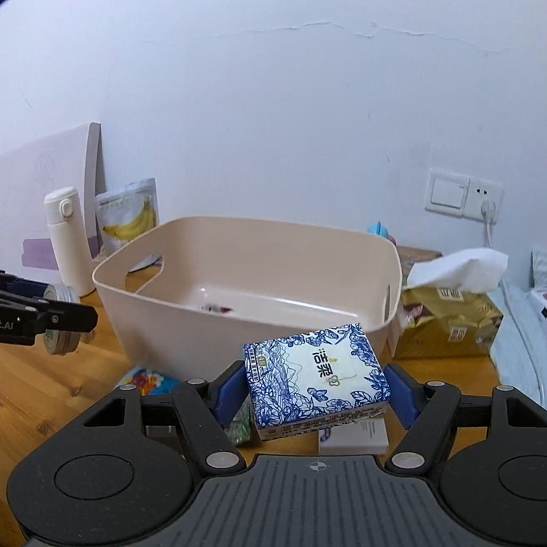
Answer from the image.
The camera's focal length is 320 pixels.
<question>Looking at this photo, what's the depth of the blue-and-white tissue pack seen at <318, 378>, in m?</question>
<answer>About 0.128 metres.</answer>
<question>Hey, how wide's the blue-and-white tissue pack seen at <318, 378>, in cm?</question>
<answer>Maybe 5.7 centimetres.</answer>
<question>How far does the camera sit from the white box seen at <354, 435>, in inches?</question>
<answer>Roughly 9.9 inches.</answer>
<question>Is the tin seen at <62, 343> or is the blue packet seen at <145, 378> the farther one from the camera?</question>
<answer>Farther: the blue packet</answer>
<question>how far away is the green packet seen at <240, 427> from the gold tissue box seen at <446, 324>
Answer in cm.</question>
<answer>They're about 23.8 centimetres apart.</answer>
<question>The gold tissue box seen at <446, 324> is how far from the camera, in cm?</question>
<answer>Around 32.7 centimetres.</answer>
